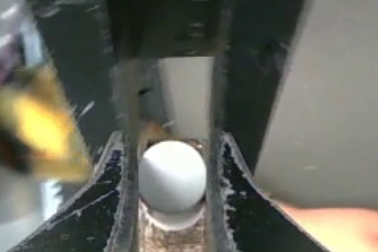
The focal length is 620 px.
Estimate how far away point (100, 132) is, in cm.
15.7
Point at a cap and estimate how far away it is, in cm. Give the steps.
Location: (172, 175)
Edge pixels: (172, 141), (172, 222)
Apparent size = 222 - 141 = 81 px
True size ≈ 1.8 cm
Distance from the camera = focal length * true size / apparent size = 620 * 1.8 / 81 = 13.8 cm
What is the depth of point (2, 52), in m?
0.605
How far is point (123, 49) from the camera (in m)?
0.159
